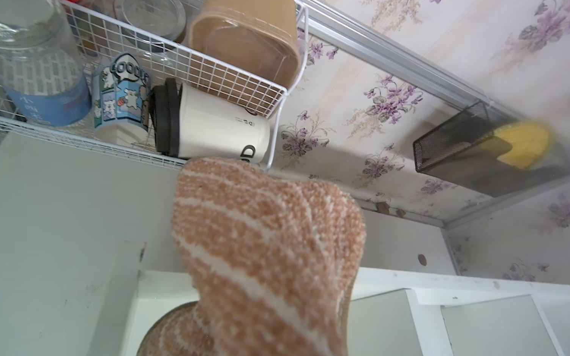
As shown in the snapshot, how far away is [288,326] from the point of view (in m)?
0.06

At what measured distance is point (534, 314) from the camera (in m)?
0.27

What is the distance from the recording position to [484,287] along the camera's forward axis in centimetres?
25.7

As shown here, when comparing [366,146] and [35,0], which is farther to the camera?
[366,146]

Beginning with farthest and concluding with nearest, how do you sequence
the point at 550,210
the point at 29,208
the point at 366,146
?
the point at 550,210
the point at 366,146
the point at 29,208

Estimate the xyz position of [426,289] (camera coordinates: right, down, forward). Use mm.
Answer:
(118, 86, 216)

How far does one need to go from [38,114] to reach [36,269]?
27.0 cm

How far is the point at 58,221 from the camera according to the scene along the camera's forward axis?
42.4cm

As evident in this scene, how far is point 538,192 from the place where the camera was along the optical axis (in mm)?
705

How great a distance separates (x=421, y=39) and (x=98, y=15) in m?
0.42

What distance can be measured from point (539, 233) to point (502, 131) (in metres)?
0.45

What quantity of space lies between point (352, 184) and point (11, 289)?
0.68 m

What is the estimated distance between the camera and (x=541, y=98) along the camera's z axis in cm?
48.0

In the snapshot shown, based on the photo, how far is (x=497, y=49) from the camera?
1.319 ft

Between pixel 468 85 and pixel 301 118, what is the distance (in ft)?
0.98

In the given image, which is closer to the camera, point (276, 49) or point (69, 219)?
point (276, 49)

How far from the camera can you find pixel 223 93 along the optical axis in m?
0.32

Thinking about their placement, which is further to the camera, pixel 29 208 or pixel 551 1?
pixel 29 208

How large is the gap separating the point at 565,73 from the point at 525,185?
0.22m

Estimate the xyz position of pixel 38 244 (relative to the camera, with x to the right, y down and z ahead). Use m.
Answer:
(-0.375, 0.093, 0.402)

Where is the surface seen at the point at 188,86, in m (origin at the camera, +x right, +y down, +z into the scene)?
(-0.108, -0.097, 0.284)

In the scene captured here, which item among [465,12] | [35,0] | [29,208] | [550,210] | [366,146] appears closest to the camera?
[35,0]

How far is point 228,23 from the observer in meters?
0.24
